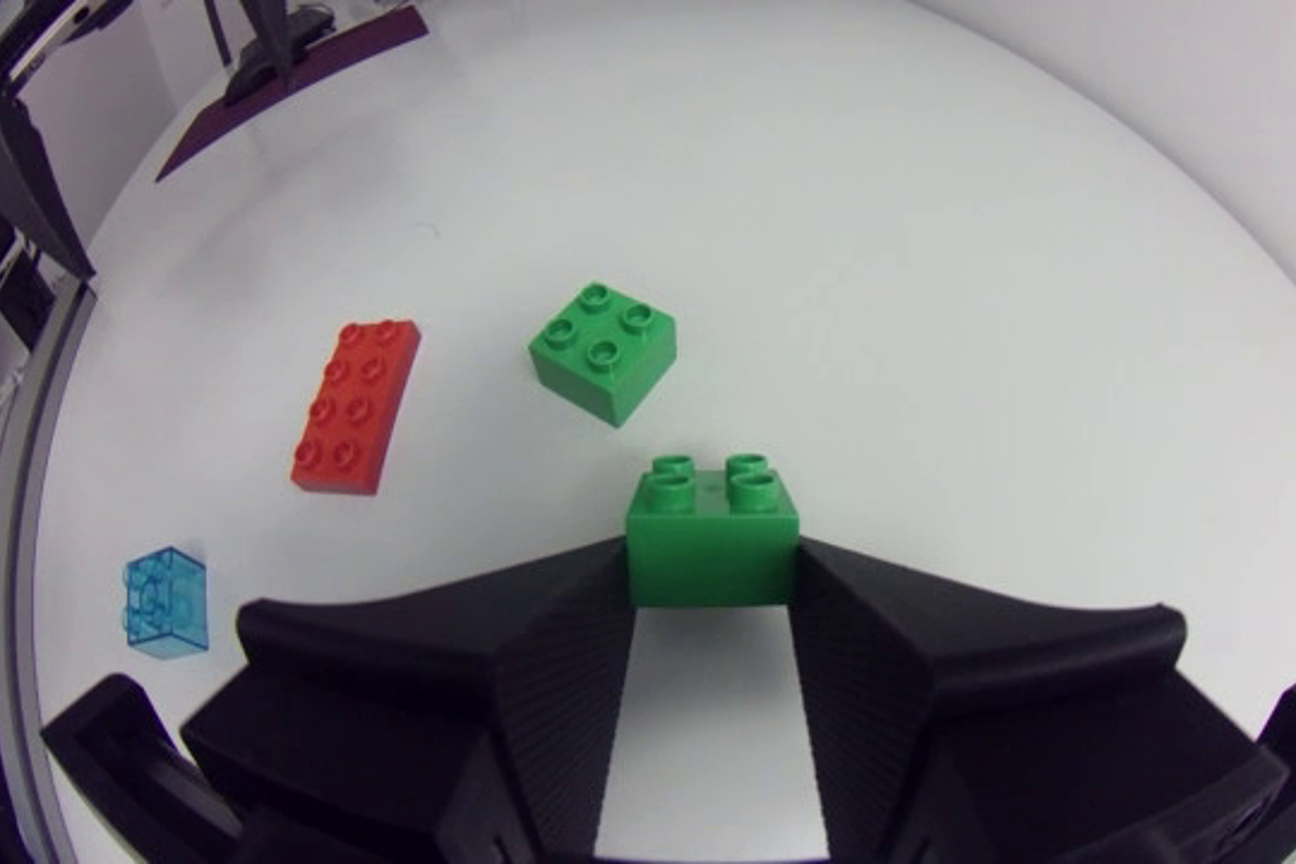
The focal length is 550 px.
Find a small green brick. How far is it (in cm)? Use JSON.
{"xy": [606, 346], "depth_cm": 14.9}
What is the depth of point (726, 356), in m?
0.174
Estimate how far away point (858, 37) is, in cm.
37.6
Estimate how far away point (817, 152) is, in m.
0.250
